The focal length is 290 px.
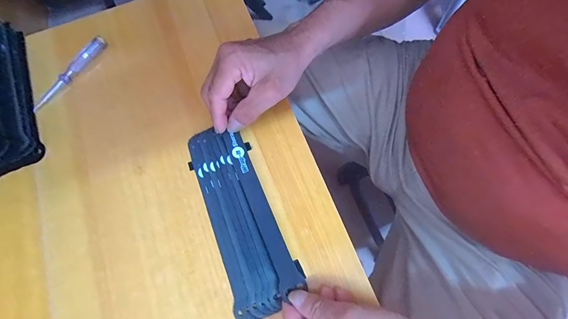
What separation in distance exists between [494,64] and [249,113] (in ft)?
0.727

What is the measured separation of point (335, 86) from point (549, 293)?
34.1 centimetres

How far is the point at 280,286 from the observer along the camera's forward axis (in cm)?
27.5

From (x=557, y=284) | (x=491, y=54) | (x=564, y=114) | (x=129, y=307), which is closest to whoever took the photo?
(x=564, y=114)

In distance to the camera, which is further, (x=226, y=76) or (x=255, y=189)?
(x=255, y=189)

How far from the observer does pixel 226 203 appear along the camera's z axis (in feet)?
1.002

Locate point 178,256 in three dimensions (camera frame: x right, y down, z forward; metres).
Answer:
(-0.107, 0.098, 0.296)

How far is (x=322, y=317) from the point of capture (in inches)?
9.28

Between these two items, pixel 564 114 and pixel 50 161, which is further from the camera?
pixel 50 161

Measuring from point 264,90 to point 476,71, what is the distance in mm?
193

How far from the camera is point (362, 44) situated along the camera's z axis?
1.369 feet

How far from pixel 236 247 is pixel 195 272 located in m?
0.048

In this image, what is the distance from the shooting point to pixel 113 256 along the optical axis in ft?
0.972

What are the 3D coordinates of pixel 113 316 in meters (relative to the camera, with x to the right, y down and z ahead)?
(-0.164, 0.151, 0.281)

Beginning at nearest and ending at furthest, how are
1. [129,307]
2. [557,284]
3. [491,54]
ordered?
[491,54] < [129,307] < [557,284]

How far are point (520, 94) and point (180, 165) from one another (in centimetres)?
32.2

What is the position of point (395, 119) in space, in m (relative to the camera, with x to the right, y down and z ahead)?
(0.157, -0.056, 0.411)

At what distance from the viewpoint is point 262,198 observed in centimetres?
30.6

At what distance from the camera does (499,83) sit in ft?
0.793

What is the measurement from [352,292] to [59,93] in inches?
16.12

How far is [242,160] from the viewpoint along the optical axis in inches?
12.44

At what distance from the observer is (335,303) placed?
9.38 inches
